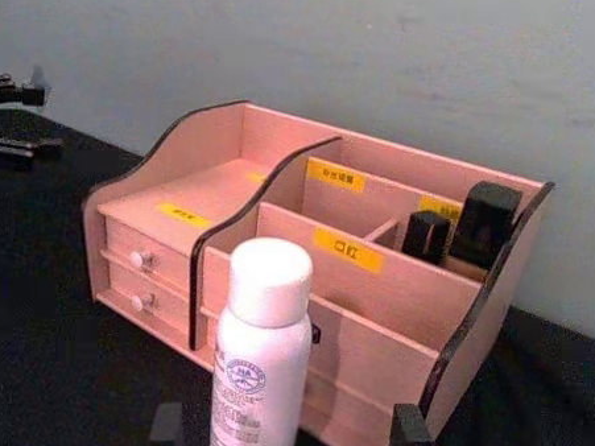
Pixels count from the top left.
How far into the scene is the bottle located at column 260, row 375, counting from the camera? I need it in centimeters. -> 22.0
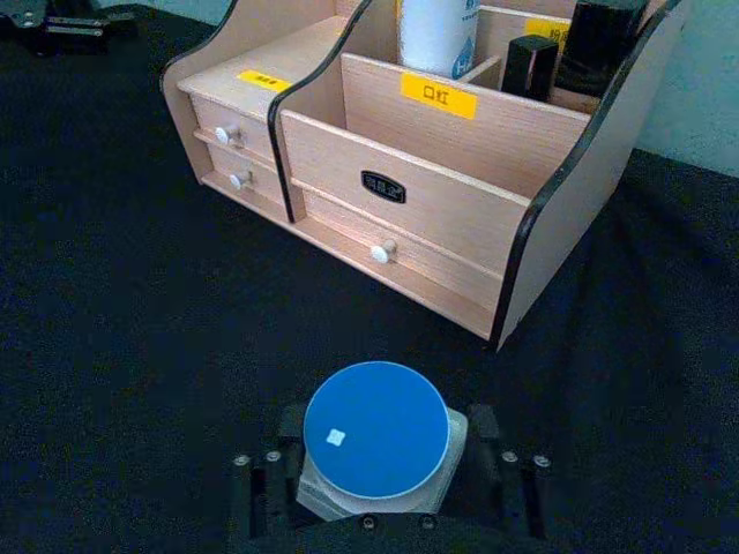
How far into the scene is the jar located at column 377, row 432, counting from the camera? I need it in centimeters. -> 15.0
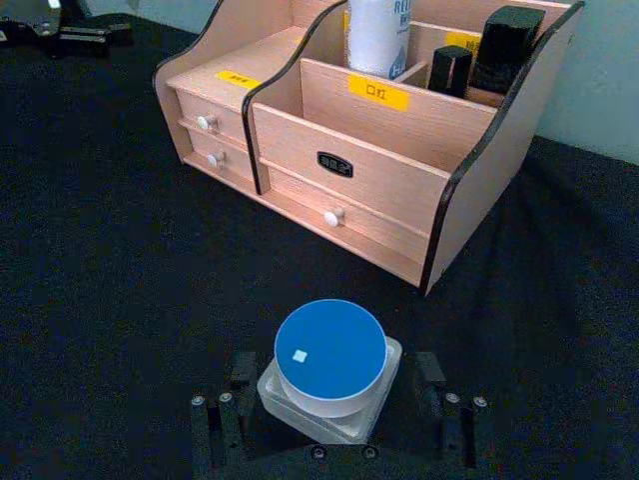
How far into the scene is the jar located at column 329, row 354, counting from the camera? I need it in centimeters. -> 18.3
